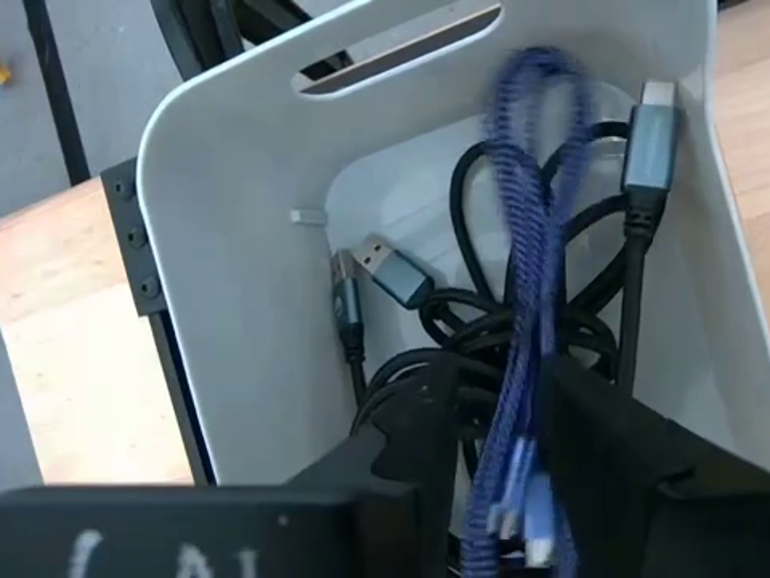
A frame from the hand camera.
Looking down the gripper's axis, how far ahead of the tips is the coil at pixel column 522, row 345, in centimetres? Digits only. 3.6
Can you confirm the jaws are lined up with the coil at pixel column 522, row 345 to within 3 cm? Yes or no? Yes
